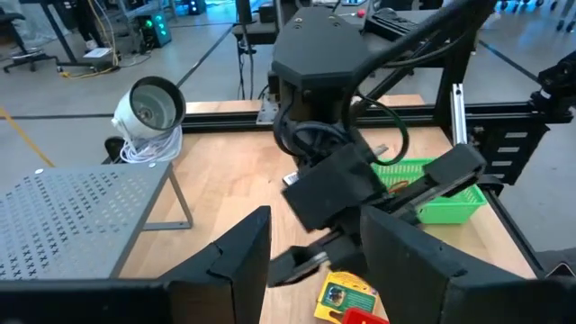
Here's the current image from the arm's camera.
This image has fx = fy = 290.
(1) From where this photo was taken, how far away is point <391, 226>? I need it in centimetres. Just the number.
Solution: 8.6
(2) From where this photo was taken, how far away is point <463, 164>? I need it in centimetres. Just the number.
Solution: 18.5
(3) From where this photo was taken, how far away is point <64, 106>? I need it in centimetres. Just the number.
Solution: 299.6
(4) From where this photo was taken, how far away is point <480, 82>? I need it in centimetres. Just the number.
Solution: 274.2
